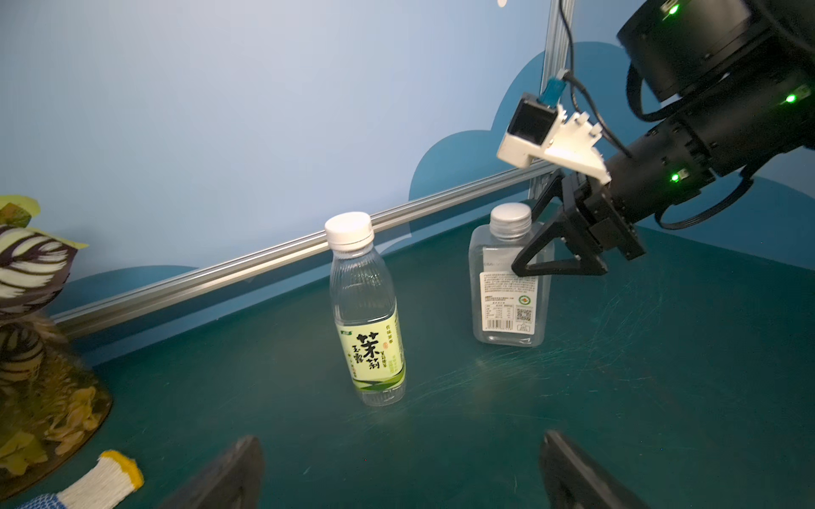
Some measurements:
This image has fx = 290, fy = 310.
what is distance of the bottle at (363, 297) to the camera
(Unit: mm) 231 mm.
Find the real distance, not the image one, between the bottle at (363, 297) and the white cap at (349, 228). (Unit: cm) 5.4 cm.
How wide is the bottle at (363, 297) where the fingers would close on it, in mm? 54 mm.
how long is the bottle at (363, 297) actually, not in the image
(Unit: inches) 7.5 in.
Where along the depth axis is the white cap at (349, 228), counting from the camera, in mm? 212 mm.
